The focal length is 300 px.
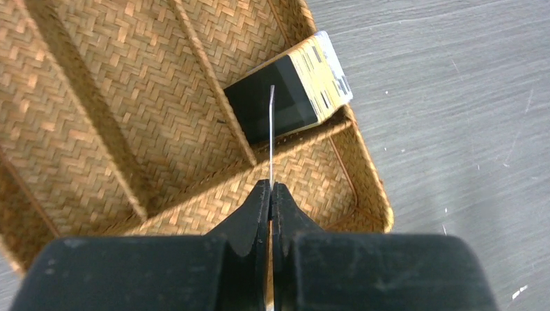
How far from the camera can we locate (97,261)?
0.032 meters

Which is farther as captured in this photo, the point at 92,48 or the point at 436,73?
the point at 436,73

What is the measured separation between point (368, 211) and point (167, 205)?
0.178 metres

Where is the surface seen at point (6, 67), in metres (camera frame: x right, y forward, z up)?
(-0.203, 0.224, 0.067)

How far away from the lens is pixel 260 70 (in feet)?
0.736

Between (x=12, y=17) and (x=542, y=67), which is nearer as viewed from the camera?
(x=12, y=17)

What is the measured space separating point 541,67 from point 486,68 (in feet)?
0.267

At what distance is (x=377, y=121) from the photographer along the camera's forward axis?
307 mm

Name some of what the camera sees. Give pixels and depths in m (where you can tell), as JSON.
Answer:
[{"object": "yellow-white label", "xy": [316, 71], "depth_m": 0.214}, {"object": "woven tray", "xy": [83, 88], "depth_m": 0.210}, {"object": "thin card", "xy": [271, 134]}]

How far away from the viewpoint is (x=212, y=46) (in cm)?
25.9

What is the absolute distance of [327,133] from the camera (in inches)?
8.96

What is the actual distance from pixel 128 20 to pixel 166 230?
179 mm

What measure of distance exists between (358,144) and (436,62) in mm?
158

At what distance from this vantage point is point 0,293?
0.242m

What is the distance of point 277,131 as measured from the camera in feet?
0.781

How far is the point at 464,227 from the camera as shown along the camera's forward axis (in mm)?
348

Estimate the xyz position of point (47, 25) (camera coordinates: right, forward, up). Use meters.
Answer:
(-0.154, 0.200, 0.088)

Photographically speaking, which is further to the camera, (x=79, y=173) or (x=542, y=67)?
(x=542, y=67)
